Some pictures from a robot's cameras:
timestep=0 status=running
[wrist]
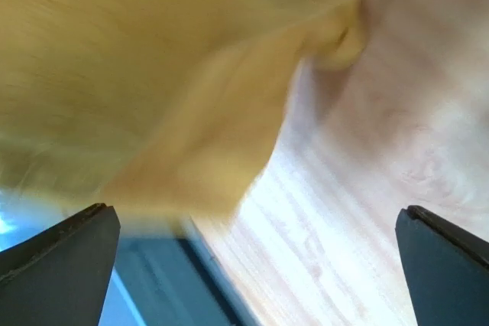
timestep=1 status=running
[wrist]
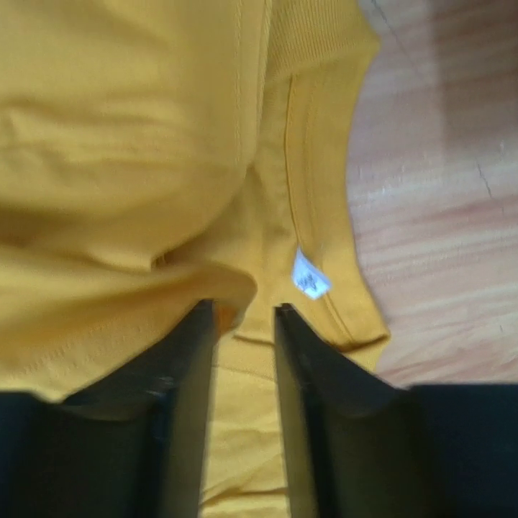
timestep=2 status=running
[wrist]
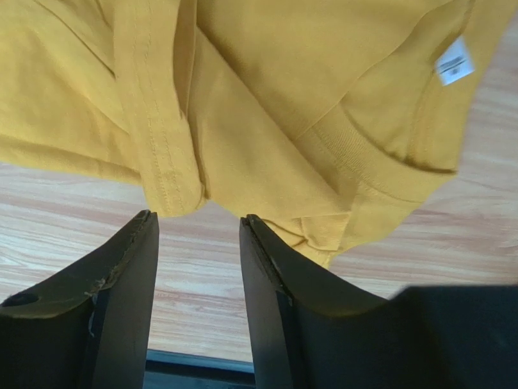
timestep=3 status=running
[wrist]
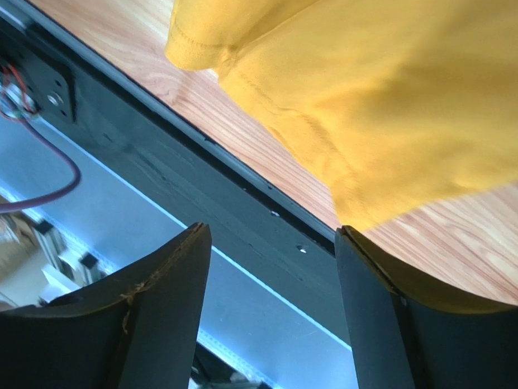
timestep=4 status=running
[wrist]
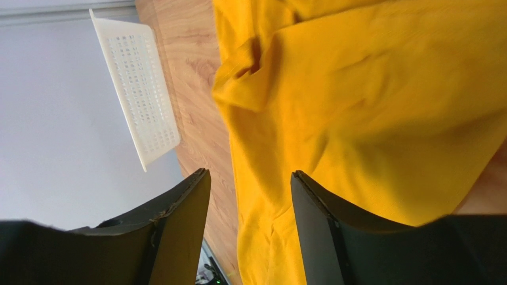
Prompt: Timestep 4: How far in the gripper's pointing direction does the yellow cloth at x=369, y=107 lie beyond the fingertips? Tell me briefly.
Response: I'd say 2.4 cm.

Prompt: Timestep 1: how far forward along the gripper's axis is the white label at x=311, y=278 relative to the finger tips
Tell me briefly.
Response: 2.5 cm in the pointing direction.

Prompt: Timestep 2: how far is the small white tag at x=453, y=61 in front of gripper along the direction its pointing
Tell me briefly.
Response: 8.4 cm ahead.

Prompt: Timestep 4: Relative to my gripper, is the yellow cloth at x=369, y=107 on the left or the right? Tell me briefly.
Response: I'd say right.

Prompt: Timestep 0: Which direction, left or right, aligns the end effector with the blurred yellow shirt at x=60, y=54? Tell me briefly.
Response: Easy: left.

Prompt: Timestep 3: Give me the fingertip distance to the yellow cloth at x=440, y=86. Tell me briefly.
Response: My estimate: 9.6 cm.

